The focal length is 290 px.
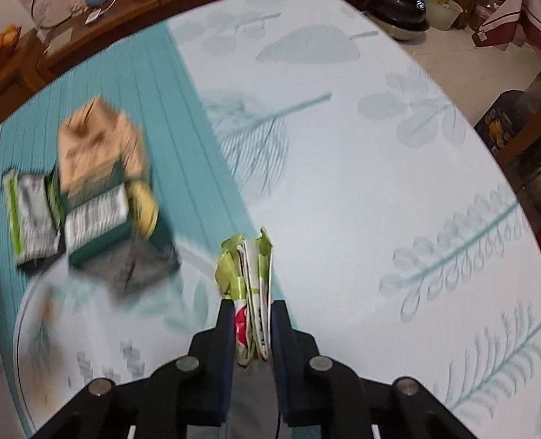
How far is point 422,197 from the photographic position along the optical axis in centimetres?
15.8

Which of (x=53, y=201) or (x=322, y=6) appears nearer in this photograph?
(x=53, y=201)

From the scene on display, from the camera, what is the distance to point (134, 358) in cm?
13.4

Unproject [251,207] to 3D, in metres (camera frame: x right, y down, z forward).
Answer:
(-0.010, -0.007, 0.161)

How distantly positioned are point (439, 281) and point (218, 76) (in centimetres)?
20.5

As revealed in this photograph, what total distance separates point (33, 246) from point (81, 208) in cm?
8.2

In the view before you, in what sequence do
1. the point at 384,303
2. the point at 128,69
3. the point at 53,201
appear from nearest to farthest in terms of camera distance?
1. the point at 384,303
2. the point at 53,201
3. the point at 128,69

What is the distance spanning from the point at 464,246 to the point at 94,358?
0.235 metres

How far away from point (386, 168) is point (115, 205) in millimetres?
150

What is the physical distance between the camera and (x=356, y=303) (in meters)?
0.141

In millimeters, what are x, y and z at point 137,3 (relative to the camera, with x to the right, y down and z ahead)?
(-499, -863, 803)

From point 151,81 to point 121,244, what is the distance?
0.161 metres

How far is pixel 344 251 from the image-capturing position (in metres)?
0.150

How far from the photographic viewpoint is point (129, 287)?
0.145m

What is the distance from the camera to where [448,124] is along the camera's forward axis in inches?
6.93

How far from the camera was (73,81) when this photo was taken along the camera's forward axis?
219 millimetres

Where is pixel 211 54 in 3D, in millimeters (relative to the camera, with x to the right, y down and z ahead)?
(-47, -139, 209)

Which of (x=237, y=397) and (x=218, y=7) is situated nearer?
(x=237, y=397)

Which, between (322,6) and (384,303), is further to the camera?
(322,6)

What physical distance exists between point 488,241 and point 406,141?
86mm

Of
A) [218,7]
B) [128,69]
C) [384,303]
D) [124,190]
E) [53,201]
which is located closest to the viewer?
[124,190]

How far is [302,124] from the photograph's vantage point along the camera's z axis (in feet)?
0.585

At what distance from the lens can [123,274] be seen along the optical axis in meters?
0.128
